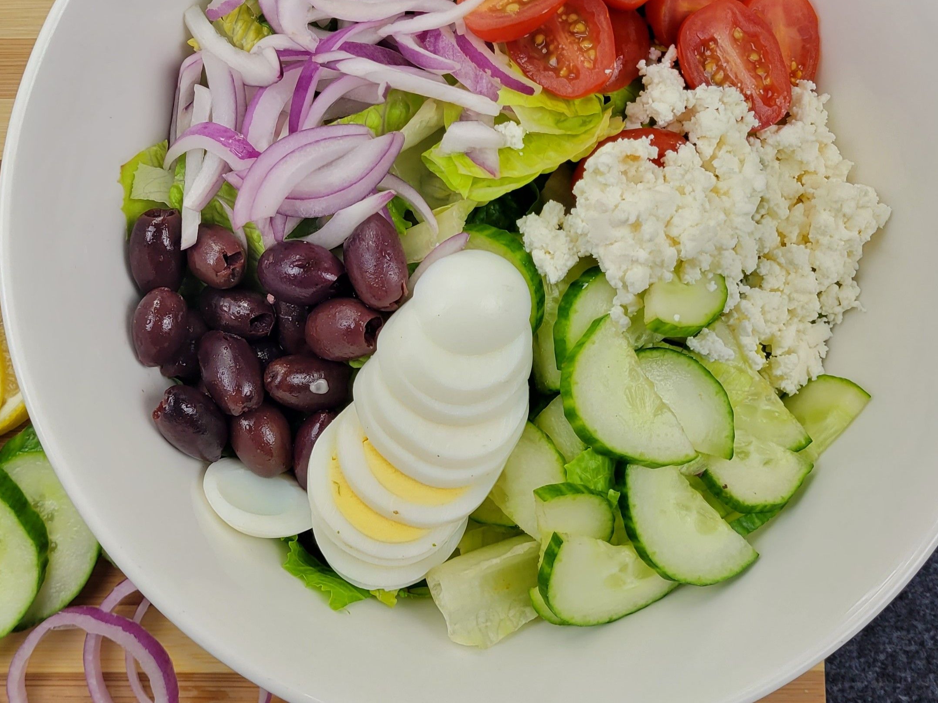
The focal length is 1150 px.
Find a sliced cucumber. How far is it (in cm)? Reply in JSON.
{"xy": [57, 526], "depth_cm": 31.1}
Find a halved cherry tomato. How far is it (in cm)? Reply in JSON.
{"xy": [736, 58], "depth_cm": 28.1}
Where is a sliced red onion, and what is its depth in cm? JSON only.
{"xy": [419, 84], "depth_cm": 28.5}
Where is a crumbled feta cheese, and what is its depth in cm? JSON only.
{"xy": [723, 219], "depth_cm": 27.0}
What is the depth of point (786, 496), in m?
0.277
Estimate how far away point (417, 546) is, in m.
0.269
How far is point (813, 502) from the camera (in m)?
0.281
